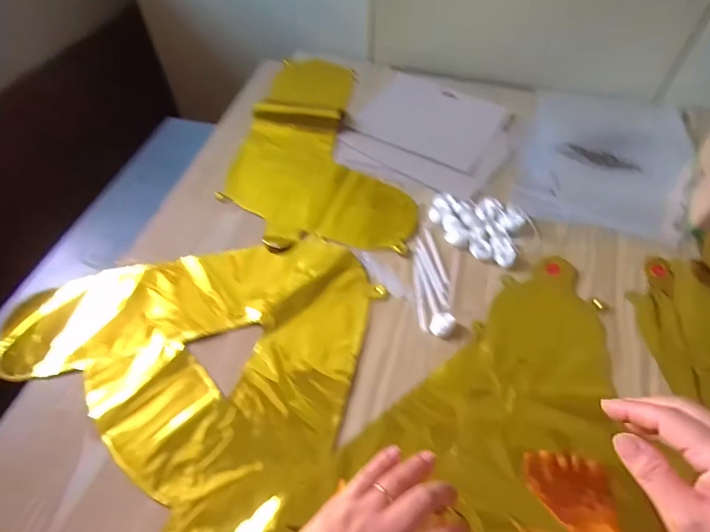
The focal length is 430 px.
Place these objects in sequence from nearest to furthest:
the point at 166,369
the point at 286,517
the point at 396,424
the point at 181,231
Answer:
the point at 286,517
the point at 396,424
the point at 166,369
the point at 181,231

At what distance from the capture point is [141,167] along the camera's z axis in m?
0.586

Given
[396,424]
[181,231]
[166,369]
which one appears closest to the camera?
[396,424]

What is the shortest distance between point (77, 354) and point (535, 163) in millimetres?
583

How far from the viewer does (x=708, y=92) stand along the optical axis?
999mm

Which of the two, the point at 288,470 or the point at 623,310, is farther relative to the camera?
the point at 623,310

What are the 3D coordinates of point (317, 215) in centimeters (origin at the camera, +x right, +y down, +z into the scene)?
(-4.6, -6.3, 53.5)

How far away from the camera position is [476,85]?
0.736 m

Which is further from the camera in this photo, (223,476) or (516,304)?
(516,304)

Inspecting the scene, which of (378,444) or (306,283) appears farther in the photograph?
(306,283)

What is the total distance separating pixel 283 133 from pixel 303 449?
0.423 metres

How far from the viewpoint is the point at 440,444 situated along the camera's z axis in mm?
361

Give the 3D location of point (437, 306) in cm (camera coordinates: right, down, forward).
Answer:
(8.5, 4.2, 44.8)

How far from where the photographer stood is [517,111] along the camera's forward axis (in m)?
0.674

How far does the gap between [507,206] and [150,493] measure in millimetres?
473

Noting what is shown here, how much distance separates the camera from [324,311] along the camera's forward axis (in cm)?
44.3

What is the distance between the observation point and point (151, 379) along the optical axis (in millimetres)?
407

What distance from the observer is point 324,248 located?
499 millimetres

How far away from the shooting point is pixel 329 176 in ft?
1.894

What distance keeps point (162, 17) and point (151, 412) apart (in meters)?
0.857

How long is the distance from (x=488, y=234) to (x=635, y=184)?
233 millimetres

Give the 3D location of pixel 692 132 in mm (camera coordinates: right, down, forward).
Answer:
(510, -202, 654)

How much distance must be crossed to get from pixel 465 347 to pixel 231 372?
0.223m
